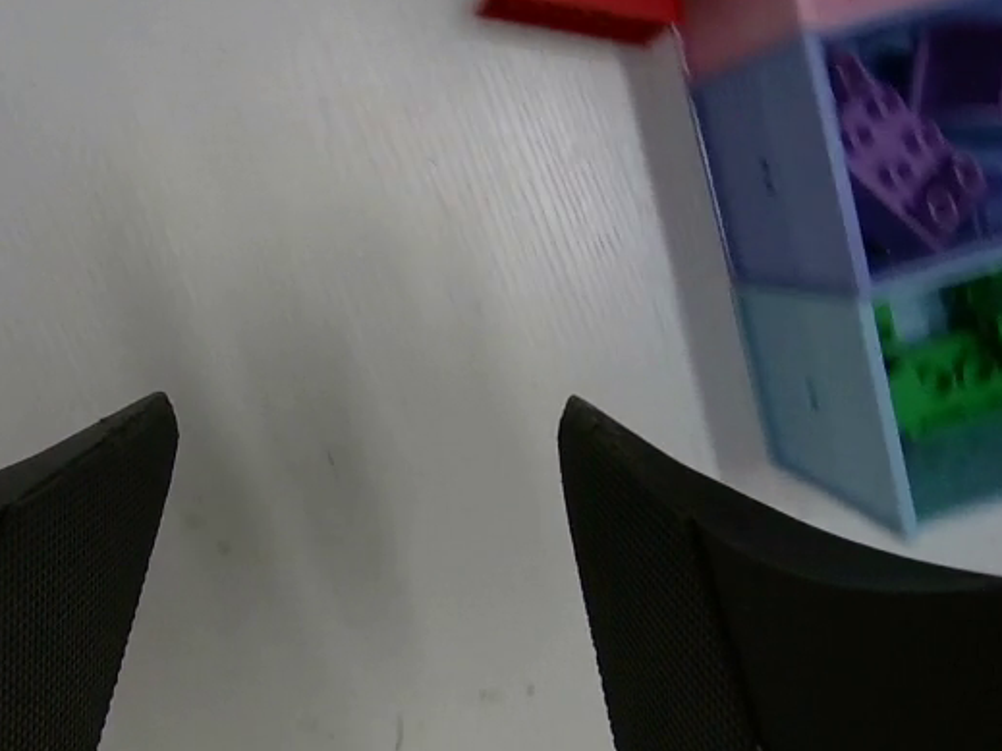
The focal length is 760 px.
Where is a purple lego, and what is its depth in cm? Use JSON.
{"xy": [964, 56], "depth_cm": 23.5}
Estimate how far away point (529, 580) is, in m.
0.29
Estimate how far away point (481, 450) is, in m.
0.29
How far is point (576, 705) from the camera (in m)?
0.30
